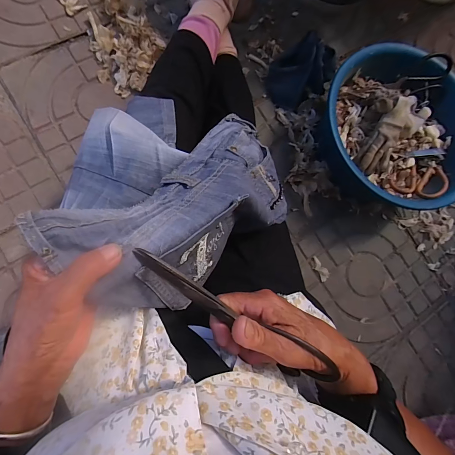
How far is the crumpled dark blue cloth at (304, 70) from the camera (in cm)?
63.6
